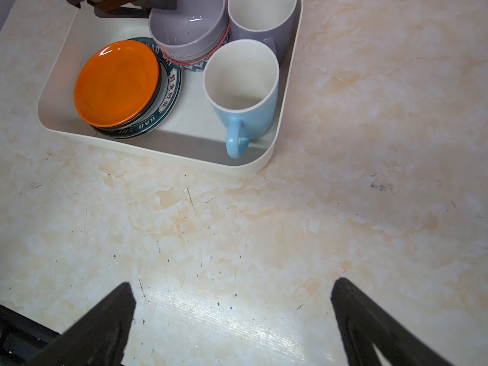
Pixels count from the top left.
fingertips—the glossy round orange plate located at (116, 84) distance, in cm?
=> about 37.5 centimetres
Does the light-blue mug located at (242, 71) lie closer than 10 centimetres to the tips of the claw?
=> no
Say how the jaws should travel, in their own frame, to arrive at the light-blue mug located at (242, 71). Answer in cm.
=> right 1.4 centimetres, up 7.9 centimetres, forward 21.4 centimetres
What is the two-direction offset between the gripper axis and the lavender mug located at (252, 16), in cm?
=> right 2.9 centimetres, up 14.0 centimetres
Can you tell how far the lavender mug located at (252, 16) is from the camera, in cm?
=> about 26.8 centimetres
